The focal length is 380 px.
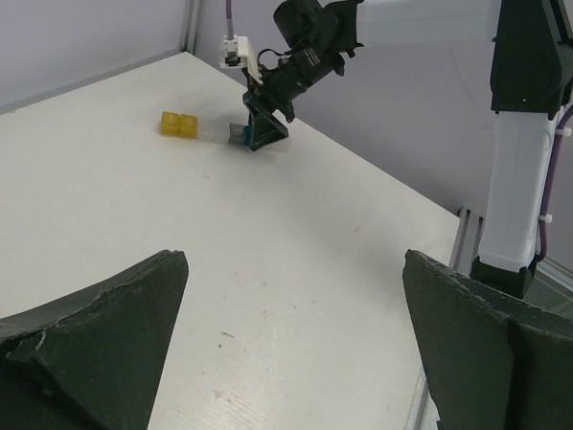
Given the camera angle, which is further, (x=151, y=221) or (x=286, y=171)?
(x=286, y=171)

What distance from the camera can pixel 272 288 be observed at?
50.6 centimetres

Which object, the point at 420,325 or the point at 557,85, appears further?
the point at 557,85

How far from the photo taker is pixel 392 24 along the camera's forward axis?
45.3cm

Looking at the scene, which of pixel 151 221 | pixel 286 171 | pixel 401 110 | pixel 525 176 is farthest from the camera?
pixel 401 110

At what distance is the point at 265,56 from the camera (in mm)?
795

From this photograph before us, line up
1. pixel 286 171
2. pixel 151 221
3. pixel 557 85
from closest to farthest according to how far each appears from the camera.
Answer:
pixel 557 85 < pixel 151 221 < pixel 286 171

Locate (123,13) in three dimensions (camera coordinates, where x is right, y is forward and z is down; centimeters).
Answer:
(-29.9, 68.3, -36.8)

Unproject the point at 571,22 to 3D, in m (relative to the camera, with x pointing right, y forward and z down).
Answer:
(0.431, 0.556, -0.291)

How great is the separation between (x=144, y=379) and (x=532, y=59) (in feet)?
1.385

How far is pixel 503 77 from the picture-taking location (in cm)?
37.6

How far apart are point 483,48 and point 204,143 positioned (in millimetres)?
504

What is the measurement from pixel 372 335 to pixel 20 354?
0.490m

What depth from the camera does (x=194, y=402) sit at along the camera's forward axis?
15.16 inches

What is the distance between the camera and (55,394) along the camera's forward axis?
72mm

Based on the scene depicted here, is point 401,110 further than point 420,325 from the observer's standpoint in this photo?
Yes

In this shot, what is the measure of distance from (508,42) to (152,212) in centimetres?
46.8

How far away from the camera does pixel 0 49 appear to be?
53.5 cm

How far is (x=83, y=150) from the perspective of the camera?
56.2 centimetres

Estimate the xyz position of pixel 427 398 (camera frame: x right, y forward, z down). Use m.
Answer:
(0.180, 0.473, 0.234)

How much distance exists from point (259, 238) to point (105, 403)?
18.28 inches

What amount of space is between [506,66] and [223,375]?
1.439ft

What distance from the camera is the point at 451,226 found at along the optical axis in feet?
2.383
